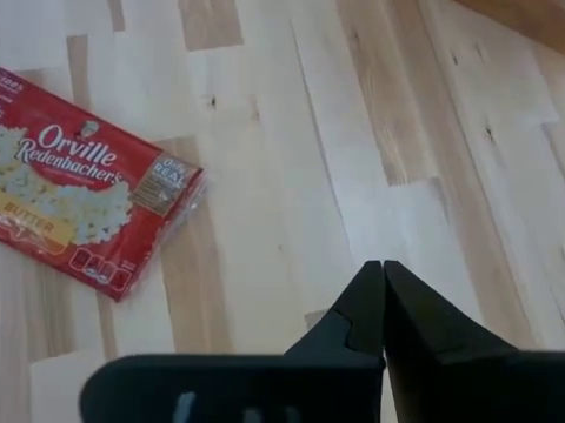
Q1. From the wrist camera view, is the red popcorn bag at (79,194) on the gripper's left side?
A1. Yep

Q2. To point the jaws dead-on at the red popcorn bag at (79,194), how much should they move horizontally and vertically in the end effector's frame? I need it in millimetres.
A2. left 190, then down 24

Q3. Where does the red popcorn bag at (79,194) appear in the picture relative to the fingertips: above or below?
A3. Above

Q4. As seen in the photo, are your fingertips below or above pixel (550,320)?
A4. Above

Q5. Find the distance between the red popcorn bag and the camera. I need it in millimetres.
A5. 261

